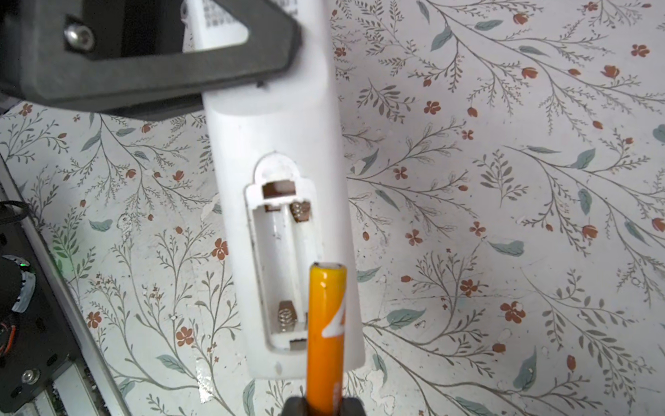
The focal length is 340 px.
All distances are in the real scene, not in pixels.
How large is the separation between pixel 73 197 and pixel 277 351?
0.35 metres

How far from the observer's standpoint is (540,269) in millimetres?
275

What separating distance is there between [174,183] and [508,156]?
333 millimetres

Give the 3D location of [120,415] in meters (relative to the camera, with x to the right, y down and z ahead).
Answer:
(-0.172, 0.159, 0.262)

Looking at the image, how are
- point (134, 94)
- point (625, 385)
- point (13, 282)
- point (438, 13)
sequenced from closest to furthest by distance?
point (134, 94) → point (625, 385) → point (13, 282) → point (438, 13)

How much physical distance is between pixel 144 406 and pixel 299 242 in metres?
0.24

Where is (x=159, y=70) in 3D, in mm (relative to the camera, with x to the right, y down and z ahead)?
(-55, -40, 107)

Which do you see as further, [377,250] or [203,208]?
[203,208]

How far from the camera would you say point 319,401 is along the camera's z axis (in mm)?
85

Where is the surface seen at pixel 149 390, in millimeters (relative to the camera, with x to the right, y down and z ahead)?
(-152, 142, 268)

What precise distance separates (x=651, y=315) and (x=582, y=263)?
5.4cm

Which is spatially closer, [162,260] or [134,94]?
[134,94]

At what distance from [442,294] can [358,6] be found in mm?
340

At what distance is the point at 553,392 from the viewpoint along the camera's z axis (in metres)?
0.24

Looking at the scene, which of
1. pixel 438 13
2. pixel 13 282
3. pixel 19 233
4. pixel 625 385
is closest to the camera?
pixel 625 385

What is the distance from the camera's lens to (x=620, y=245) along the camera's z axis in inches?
10.85

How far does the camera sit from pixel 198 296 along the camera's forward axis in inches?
11.69

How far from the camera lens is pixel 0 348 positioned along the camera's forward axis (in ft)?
0.92

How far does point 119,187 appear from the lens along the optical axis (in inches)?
14.05

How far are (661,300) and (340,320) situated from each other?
11.90 inches

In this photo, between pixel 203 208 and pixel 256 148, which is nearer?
pixel 256 148

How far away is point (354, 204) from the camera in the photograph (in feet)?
1.04

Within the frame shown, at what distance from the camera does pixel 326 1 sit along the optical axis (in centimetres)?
11.9
